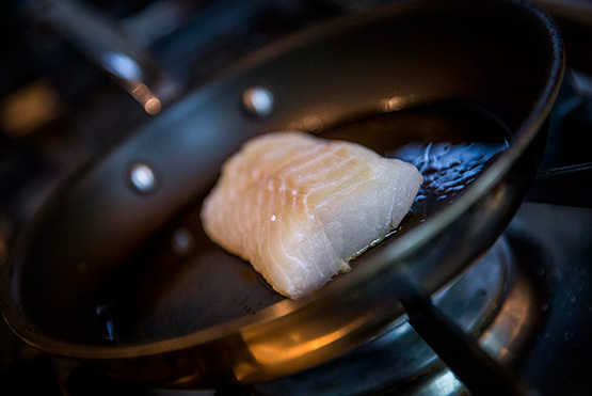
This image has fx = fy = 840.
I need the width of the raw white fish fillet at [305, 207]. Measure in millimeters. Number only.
71

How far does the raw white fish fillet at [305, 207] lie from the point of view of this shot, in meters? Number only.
0.376

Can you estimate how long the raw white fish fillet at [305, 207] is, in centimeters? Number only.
10.0

